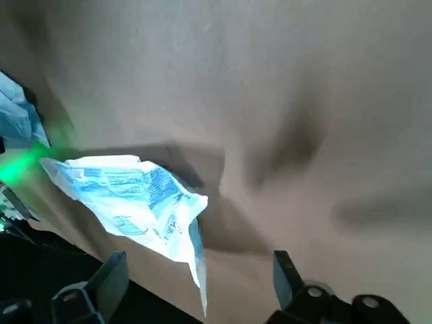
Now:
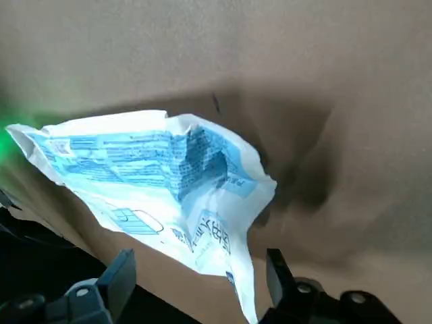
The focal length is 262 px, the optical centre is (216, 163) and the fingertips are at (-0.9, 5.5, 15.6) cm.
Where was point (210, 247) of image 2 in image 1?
[177, 241]
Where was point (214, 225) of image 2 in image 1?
[177, 225]
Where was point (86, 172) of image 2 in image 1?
[94, 191]
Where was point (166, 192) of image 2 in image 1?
[145, 204]
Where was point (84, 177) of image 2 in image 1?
[93, 194]
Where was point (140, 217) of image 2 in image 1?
[132, 221]
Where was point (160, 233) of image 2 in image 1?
[146, 233]
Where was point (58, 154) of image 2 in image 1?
[75, 178]
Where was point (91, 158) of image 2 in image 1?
[97, 182]
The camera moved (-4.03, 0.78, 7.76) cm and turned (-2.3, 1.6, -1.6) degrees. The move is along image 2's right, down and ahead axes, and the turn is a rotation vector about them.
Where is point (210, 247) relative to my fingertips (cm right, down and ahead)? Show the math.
Same point in image 1: (177, 241)
Lens distortion: small
Corrected for the turn = (177, 241) rotated by (2.3, -1.6, 1.6) degrees = (168, 229)
Shift in x = 168 - 210 = -42 px
Pixels from centre = 168 - 216 = -48 px
Depth = (focal length * move right - pixels from centre * move ahead) / shift = (262 * (-4.03) - (-48) * 7.76) / (-42) = (-1055.86 - (-372.48)) / (-42) = -683.38 / (-42) = 16.3 cm
Right of the camera = (x - centre x) * depth / focal length = (210 - 216) * 16.3 / 262 = -0.4 cm
Down from the camera = (y - centre y) * depth / focal length = (247 - 163) * 16.3 / 262 = 5.2 cm
From the fingertips = (right, down, depth) - fingertips = (-0.4, 5.2, 16.3) - (-0.9, 5.5, 15.6) = (0.5, -0.3, 0.7) cm
Would closing now pinch that exact spot? maybe
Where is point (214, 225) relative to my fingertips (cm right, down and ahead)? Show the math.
Same point in image 1: (177, 225)
Lens distortion: small
Corrected for the turn = (177, 225) rotated by (2.3, -1.6, 1.6) degrees = (168, 213)
Shift in x = 168 - 214 = -46 px
Pixels from centre = 168 - 216 = -48 px
Depth = (focal length * move right - pixels from centre * move ahead) / shift = (262 * (-4.03) - (-48) * 7.76) / (-46) = (-1055.86 - (-372.48)) / (-46) = -683.38 / (-46) = 14.9 cm
Right of the camera = (x - centre x) * depth / focal length = (214 - 216) * 14.9 / 262 = -0.1 cm
Down from the camera = (y - centre y) * depth / focal length = (225 - 163) * 14.9 / 262 = 3.5 cm
From the fingertips = (right, down, depth) - fingertips = (-0.1, 3.5, 14.9) - (-0.9, 5.5, 15.6) = (0.8, -2.0, -0.7) cm
Would closing now pinch that exact spot? no
